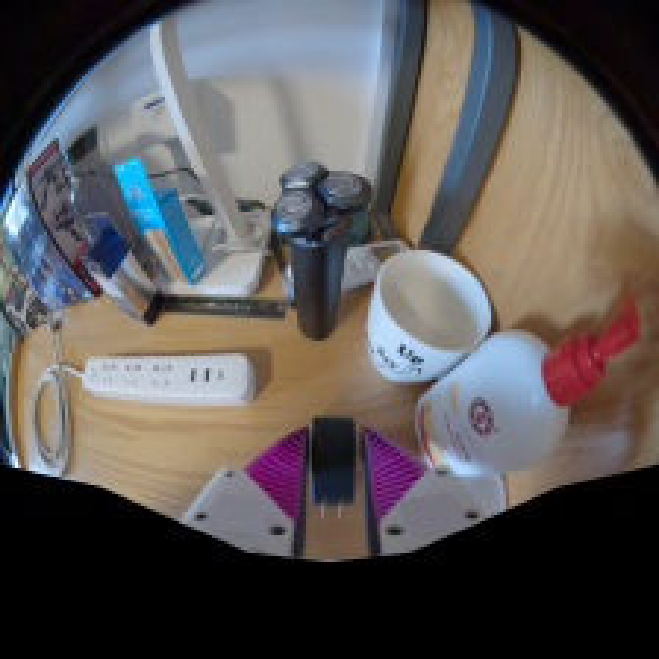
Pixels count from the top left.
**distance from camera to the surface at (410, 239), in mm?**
328mm

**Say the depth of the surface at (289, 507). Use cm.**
7.7cm

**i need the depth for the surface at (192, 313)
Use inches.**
10.5in

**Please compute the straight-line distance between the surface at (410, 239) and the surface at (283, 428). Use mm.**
283mm

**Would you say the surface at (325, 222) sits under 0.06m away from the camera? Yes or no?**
No

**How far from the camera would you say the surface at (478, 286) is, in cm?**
18.6cm

